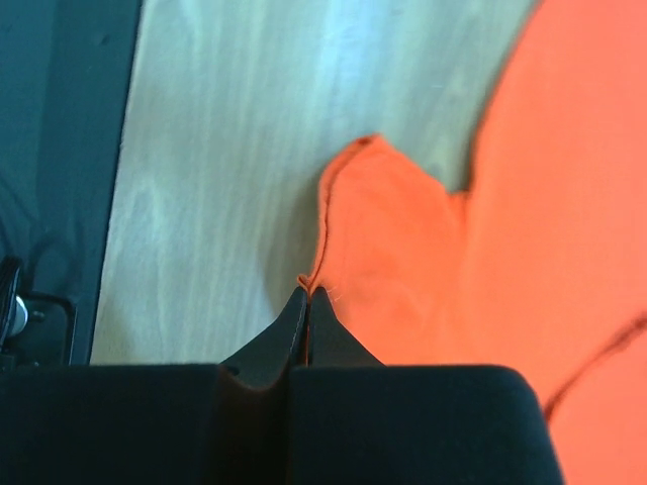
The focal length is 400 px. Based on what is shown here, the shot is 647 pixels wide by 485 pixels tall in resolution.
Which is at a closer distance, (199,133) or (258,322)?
(199,133)

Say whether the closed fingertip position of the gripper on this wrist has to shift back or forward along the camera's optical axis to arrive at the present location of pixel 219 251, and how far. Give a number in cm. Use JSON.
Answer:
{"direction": "forward", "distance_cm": 9.0}

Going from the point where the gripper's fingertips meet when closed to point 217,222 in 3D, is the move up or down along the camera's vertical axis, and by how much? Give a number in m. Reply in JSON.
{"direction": "up", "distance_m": 0.033}

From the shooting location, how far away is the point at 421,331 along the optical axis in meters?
0.268

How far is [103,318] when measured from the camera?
0.771 ft

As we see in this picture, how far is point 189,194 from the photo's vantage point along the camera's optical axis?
0.230 metres

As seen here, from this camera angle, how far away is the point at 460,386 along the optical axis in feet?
0.108

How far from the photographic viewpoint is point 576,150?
0.873 feet

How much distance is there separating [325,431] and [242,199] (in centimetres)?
21.4

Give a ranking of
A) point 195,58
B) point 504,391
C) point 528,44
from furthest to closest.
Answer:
1. point 528,44
2. point 195,58
3. point 504,391

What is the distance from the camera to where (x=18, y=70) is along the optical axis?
0.660 feet

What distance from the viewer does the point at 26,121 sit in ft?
0.678

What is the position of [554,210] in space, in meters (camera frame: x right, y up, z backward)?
(0.157, 0.024, -0.272)

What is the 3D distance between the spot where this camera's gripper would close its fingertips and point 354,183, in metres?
0.104

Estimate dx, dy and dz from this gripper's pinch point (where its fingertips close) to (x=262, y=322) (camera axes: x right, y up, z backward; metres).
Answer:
(-0.035, -0.030, -0.104)

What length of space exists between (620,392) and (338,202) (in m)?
0.274

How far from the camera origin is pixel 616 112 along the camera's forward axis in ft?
0.872

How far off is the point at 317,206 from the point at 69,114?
0.470ft

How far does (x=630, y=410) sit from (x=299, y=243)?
0.981 ft

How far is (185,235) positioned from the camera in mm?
234

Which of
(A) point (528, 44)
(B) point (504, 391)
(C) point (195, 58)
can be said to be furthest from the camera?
(A) point (528, 44)

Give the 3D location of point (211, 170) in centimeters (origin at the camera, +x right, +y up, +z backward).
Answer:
(-6.5, 4.3, -22.9)

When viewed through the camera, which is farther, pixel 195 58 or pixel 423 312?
pixel 423 312

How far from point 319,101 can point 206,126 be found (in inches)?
2.60

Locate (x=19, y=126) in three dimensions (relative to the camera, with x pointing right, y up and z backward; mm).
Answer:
(-160, 62, -206)

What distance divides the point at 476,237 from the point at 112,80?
23.5 centimetres
